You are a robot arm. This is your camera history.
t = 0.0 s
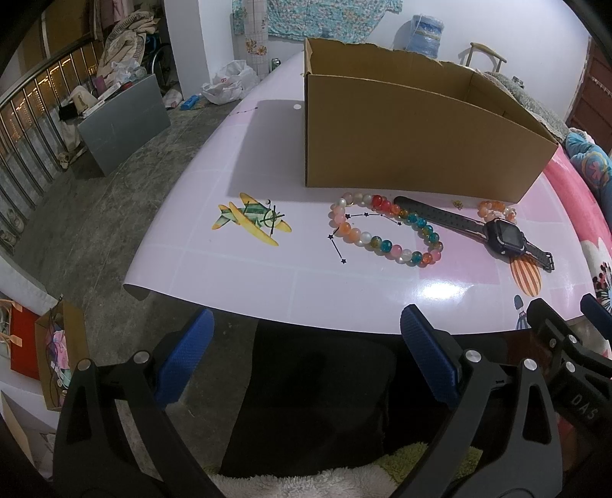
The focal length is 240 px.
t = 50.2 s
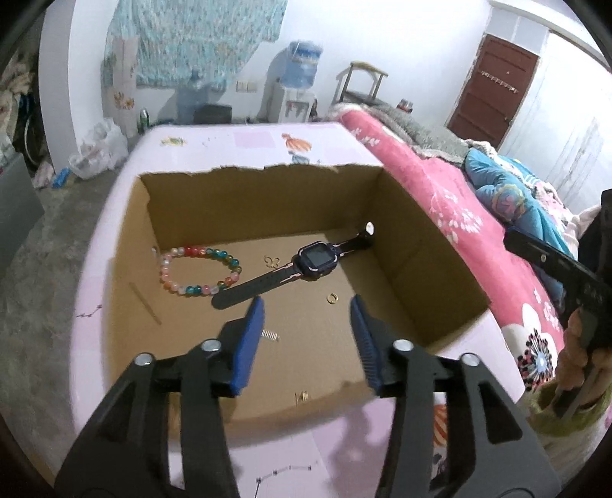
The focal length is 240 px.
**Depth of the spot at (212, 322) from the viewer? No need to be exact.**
roughly 22 cm

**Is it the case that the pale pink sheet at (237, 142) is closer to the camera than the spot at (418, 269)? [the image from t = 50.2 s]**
no

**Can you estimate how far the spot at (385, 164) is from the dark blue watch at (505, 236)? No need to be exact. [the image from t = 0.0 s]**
roughly 15 cm

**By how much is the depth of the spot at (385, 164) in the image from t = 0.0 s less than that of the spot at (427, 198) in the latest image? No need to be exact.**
26 cm

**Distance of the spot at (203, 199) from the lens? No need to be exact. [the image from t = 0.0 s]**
roughly 21 cm

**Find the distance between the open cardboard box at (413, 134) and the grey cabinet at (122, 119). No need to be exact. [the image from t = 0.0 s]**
roughly 144 cm

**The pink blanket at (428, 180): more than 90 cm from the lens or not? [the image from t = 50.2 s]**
no

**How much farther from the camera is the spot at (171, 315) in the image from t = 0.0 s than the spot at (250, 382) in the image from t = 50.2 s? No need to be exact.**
42 cm

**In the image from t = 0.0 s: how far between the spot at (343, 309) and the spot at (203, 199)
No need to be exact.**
roughly 17 cm

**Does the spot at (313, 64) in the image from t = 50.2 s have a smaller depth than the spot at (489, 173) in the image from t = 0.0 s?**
no

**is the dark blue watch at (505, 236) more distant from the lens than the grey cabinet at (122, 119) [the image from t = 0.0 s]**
no

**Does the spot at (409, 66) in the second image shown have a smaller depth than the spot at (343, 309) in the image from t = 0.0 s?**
no

